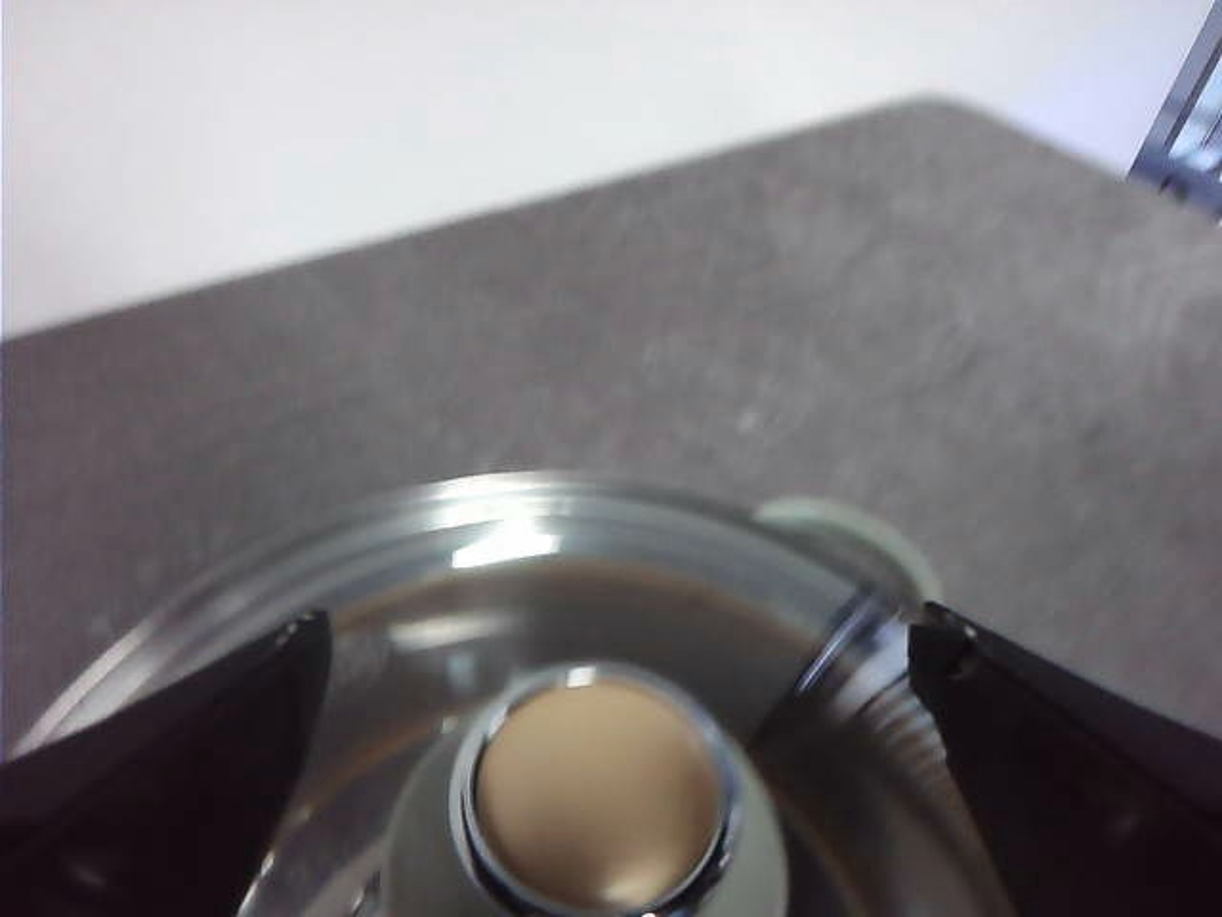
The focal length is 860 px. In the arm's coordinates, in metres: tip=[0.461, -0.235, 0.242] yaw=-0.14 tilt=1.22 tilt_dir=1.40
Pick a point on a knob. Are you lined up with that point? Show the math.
Knob: pixel (594, 795)
Where the gripper would land if lowered vertically: (612, 744)
Error right in the picture ≈ -0.003 m
Error up in the picture ≈ -0.009 m
Picture right, in the arm's axes = (cos(yaw), sin(yaw)) = (cos(-0.14), sin(-0.14)) = (0.990, -0.140)
Picture up, in the arm's axes = (-sin(yaw), cos(yaw)) = (0.140, 0.990)
Move = error right * picture right + error up * picture up = -0.003 * (0.990, -0.140) + (-0.009) * (0.140, 0.990) = (-0.004, -0.008) m
Goal = tip + move = (0.461, -0.235) + (-0.004, -0.008) = (0.457, -0.243) m
Length of the move = sqrt((-0.004)^2 + (-0.008)^2) = 0.009 m
Lined up (within 0.02 m)? 0.009 < 0.02, so yes
